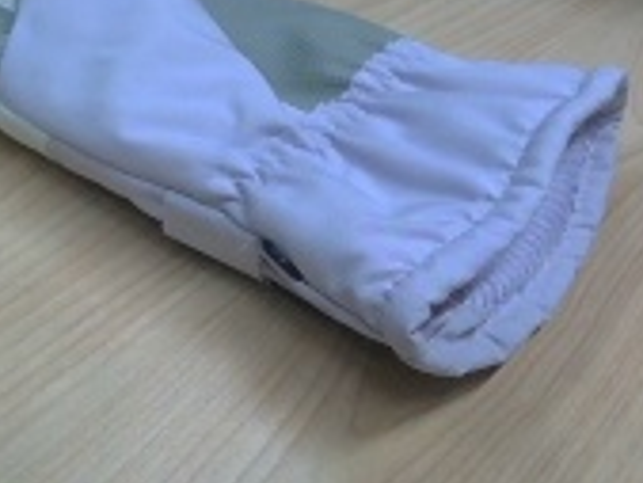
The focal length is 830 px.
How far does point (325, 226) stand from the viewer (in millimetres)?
168

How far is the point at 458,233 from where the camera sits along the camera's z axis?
169 millimetres

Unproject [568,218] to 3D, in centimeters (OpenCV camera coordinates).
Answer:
(5.7, -0.5, 19.8)

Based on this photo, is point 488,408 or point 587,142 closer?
point 488,408

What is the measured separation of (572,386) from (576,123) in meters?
0.057

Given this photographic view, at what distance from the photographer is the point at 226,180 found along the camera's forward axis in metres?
0.180

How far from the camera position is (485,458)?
0.162 meters

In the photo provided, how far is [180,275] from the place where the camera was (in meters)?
0.194

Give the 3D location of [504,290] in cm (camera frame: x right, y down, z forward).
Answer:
(3.7, 1.0, 17.6)

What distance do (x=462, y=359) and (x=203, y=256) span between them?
6.9 centimetres

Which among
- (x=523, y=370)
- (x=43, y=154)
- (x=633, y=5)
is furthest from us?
(x=633, y=5)

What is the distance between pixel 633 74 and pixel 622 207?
87 mm

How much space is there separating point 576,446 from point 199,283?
0.288 feet

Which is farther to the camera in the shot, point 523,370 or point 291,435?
point 523,370

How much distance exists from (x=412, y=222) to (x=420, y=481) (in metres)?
0.050

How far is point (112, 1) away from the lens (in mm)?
209

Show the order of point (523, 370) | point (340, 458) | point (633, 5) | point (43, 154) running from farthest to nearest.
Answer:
point (633, 5)
point (43, 154)
point (523, 370)
point (340, 458)

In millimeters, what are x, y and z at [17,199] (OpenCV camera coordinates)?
(-80, -11, 211)

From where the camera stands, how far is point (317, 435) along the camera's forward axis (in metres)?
0.162

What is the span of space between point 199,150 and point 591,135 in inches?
3.62

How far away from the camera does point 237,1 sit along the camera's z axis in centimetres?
25.9

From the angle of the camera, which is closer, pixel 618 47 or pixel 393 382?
pixel 393 382

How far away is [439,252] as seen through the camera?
0.534 feet
